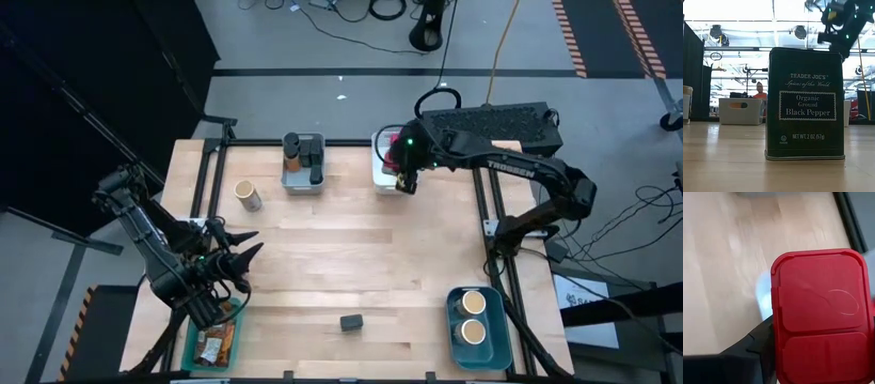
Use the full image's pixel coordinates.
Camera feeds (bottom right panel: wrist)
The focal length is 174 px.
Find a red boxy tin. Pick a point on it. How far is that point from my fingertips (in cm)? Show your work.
Where the fingertips would meet: at (820, 318), depth ~ 10.9 cm
Red boxy tin: at (819, 315), depth ~ 7.7 cm
Ahead = object depth - fingertip depth = 7.7 - 10.9 = -3.2 cm
Right of the fingertips ~ -0.3 cm
Down from the fingertips ~ -0.7 cm
Distance = sqrt(ahead**2 + right**2 + down**2) = sqrt((-3.2)**2 + (-0.3)**2 + (-0.7)**2) = 3.3 cm
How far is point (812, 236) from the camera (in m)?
0.306
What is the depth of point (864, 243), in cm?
31.1
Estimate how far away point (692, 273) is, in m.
0.245
